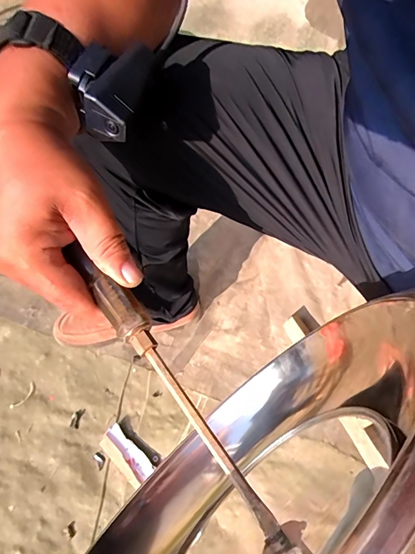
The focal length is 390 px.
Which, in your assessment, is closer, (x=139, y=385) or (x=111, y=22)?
(x=111, y=22)

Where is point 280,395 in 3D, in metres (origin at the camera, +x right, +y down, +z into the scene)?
(0.052, 0.084, 0.276)

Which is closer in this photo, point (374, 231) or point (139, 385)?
point (374, 231)

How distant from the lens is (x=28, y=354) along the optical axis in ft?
2.274

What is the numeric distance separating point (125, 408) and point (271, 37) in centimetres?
121.3

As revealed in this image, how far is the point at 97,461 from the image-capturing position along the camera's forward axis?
0.603 meters

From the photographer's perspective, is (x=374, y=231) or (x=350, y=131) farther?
(x=374, y=231)

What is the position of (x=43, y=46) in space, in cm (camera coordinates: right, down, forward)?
(-9.8, -13.8, 23.3)

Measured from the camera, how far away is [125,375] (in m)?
0.673

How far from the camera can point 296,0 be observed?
1275 millimetres

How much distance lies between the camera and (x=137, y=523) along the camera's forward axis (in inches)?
9.80

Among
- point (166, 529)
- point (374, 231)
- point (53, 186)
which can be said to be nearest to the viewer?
point (53, 186)

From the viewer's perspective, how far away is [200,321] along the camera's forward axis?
0.728 meters

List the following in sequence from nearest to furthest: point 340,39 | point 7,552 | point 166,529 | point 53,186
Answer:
point 53,186
point 166,529
point 7,552
point 340,39

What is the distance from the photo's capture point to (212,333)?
2.303ft

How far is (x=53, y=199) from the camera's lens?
0.725 ft

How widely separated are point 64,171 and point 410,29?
0.609ft

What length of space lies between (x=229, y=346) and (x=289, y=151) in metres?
0.424

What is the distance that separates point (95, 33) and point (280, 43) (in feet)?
3.932

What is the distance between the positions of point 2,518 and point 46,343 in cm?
26.6

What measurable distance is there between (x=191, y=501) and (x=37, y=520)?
0.420 metres

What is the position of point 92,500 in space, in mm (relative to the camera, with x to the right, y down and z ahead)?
(-169, 328, 573)

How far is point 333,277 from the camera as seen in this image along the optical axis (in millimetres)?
785
